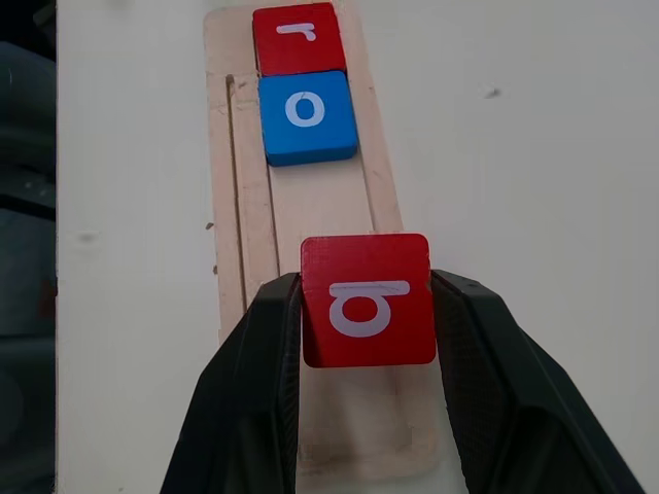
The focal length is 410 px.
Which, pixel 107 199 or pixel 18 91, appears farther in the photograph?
pixel 18 91

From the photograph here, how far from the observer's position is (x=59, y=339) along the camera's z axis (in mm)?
144

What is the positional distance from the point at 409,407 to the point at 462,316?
55 mm

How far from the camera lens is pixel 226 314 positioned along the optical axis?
13.4 cm

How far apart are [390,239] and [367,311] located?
0.063ft

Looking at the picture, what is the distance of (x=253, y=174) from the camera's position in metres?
0.144

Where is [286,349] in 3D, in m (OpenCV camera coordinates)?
(-0.006, 0.017, 0.069)

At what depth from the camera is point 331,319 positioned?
0.094 m

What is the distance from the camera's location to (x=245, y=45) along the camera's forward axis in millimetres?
159

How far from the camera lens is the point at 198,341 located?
141 millimetres

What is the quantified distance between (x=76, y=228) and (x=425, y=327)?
0.137 m

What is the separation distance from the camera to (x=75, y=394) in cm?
13.8

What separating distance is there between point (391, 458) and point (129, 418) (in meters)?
0.088

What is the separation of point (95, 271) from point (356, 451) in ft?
0.371

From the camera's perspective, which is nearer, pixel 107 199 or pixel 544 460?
pixel 544 460

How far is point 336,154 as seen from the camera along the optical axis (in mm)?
143

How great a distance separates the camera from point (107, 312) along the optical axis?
14.8cm

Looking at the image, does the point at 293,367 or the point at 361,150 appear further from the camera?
the point at 361,150

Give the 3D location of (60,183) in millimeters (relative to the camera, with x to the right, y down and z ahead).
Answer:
(-105, -26, 161)

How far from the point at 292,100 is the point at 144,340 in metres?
0.100

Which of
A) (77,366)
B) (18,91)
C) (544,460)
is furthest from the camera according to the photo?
(18,91)

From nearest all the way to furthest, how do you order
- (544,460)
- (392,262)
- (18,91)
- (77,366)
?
(544,460)
(392,262)
(77,366)
(18,91)

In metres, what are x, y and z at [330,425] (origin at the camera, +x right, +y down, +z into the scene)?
(0.002, 0.052, 0.118)
